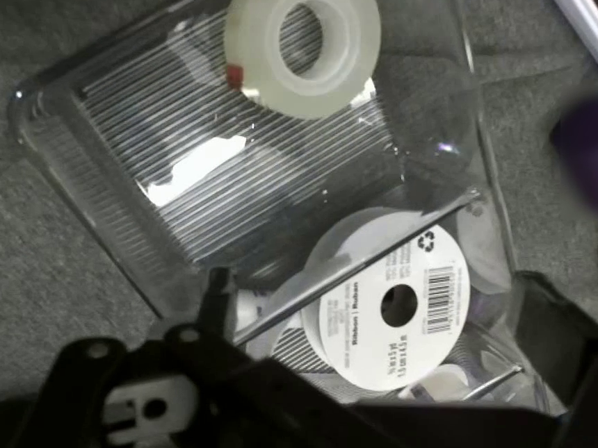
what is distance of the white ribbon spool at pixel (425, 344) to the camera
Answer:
264 mm
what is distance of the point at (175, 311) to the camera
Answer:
231 mm
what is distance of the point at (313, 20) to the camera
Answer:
198 mm
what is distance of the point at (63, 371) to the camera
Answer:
98 mm
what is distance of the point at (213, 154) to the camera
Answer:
206 mm
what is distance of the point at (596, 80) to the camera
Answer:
264 mm
